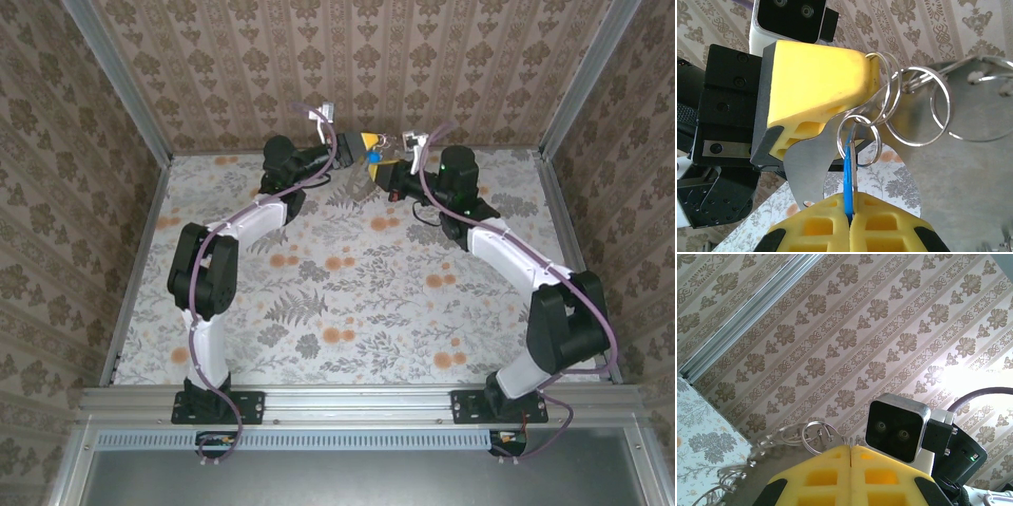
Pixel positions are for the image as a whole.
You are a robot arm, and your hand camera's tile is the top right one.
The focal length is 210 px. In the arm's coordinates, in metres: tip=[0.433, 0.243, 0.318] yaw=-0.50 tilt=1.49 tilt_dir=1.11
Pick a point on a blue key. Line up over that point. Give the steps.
Blue key: pixel (848, 167)
Spot straight below the gripper: (848, 204)
Error right in the image ≈ 0.012 m
Error up in the image ≈ -0.006 m, after correcting for the viewing angle (in raw pixels, the point is above the landing spot)
Image right, in the arm's axes = (cos(yaw), sin(yaw)) = (cos(-0.50), sin(-0.50)) = (0.878, -0.479)
Image up, in the arm's axes = (-sin(yaw), cos(yaw)) = (0.479, 0.878)
Move = error right * image right + error up * image up = 0.012 * (0.878, -0.479) + (-0.006) * (0.479, 0.878) = (0.008, -0.011) m
Target = tip + move = (0.433, 0.243) + (0.008, -0.011) = (0.441, 0.232) m
Distance to move = sqrt(0.008^2 + (-0.011)^2) = 0.014 m
Already lined up (within 0.02 m)? 0.014 < 0.02, so yes
